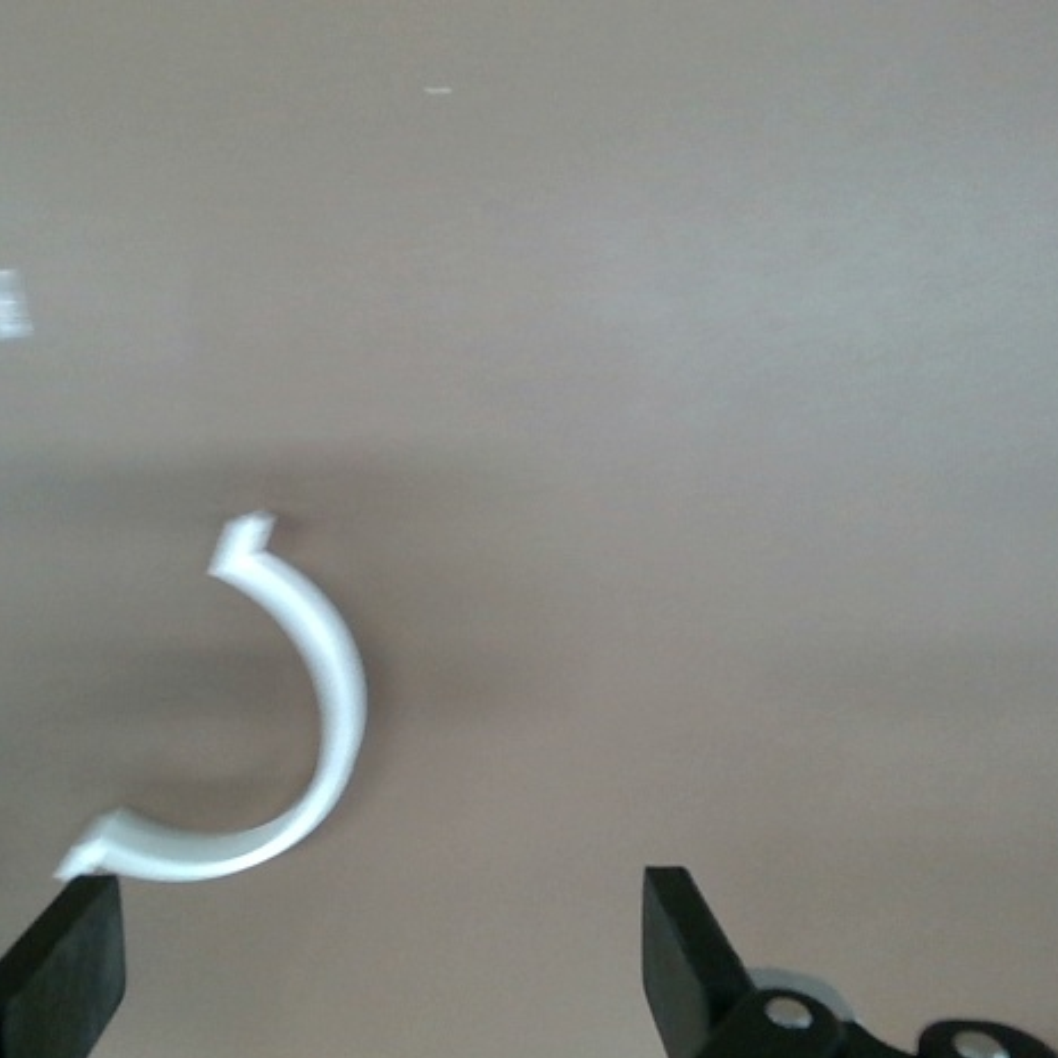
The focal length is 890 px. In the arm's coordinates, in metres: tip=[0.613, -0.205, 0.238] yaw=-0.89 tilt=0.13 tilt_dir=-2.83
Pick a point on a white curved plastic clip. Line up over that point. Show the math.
White curved plastic clip: at (128, 844)
Spot straight below the gripper: (444, 583)
Error right in the picture ≈ -0.153 m
Error up in the picture ≈ -0.123 m
Picture right, in the arm's axes = (cos(yaw), sin(yaw)) = (cos(-0.89), sin(-0.89)) = (0.629, -0.777)
Picture up, in the arm's axes = (-sin(yaw), cos(yaw)) = (0.777, 0.629)
Move = error right × picture right + error up × picture up = -0.153 × (0.629, -0.777) + (-0.123) × (0.777, 0.629) = (-0.192, 0.042) m
Target = tip + move = (0.613, -0.205) + (-0.192, 0.042) = (0.421, -0.163) m
Length of the move = √((-0.192)² + 0.042²) = 0.197 m
Lined up already (within 0.02 m)? 0.197 ≥ 0.02, so no
